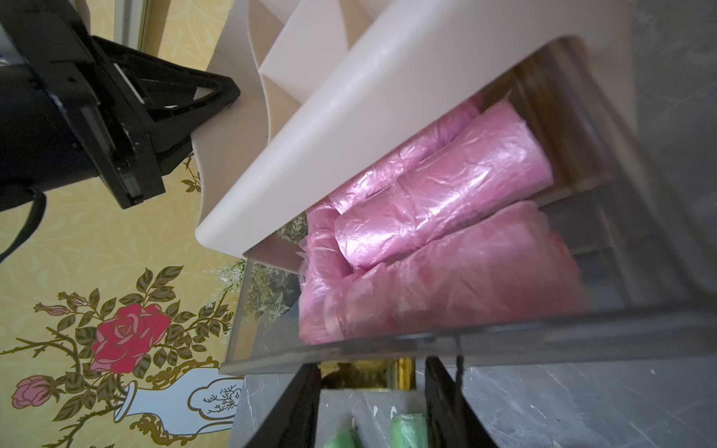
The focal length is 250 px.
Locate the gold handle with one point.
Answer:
[404,373]

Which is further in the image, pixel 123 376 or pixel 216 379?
pixel 216 379

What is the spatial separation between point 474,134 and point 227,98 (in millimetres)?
188

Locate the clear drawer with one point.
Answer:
(505, 341)

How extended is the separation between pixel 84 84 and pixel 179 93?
71 millimetres

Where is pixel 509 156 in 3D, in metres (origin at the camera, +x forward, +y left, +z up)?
(0.087, -0.049, 0.022)

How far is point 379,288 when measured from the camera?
0.109 meters

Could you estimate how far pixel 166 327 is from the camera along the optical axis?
56.5cm

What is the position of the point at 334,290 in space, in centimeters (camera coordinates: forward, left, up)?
(12.4, 1.5, -3.0)

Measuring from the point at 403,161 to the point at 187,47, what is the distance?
51.4cm

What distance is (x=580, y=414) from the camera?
19.3 cm

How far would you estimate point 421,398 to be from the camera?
0.280 m

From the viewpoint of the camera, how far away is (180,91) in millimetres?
187

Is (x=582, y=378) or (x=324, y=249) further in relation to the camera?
(x=582, y=378)

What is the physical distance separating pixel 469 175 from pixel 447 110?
24mm

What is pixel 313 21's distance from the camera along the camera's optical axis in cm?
10.9

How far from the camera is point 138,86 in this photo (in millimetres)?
162

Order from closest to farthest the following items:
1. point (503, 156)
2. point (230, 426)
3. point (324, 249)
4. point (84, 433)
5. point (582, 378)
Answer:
point (503, 156), point (324, 249), point (582, 378), point (84, 433), point (230, 426)

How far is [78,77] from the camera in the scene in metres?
0.120
